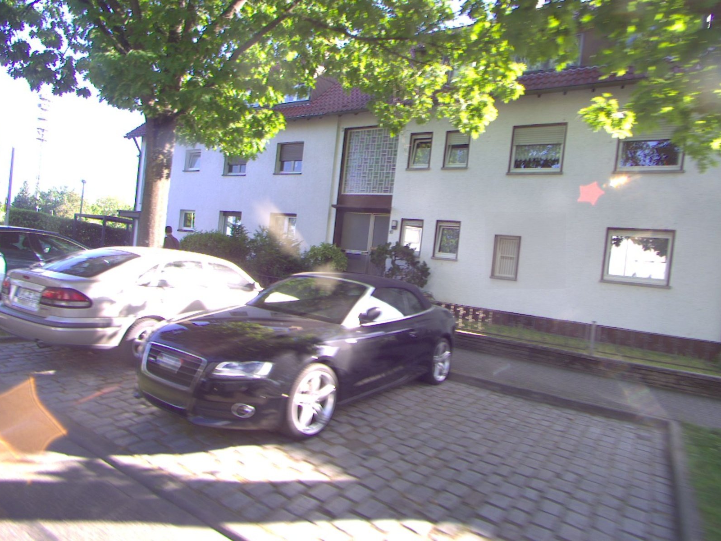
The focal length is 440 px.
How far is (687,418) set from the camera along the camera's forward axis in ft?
17.1

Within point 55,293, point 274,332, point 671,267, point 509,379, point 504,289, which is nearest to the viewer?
point 274,332

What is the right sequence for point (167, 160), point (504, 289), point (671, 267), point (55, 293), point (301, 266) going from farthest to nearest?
1. point (301, 266)
2. point (504, 289)
3. point (671, 267)
4. point (167, 160)
5. point (55, 293)

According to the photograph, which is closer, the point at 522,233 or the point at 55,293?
the point at 55,293

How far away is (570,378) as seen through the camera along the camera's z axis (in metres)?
6.86

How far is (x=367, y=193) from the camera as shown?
53.2 feet

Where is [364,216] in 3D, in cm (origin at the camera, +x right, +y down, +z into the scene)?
(16, -193, 1649)

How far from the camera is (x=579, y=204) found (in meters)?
12.1

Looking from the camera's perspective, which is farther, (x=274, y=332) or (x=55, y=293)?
(x=55, y=293)

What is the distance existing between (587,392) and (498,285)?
737 cm

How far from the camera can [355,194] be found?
16.6 metres

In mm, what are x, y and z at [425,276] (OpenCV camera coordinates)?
(1998, 163, 13638)

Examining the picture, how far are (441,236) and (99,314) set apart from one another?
11.2 metres

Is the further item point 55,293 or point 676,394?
point 676,394

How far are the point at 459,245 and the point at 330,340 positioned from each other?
10.5 meters

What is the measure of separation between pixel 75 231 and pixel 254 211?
12940mm

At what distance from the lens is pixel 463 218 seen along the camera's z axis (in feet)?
45.7

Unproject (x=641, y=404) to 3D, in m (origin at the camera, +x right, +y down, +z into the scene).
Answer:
(3.70, 1.70, 5.68)

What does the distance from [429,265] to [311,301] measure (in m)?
10.1

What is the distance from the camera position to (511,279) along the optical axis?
12991mm

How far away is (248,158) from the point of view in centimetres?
974

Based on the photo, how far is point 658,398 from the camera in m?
6.11

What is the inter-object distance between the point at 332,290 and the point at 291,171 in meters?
13.1
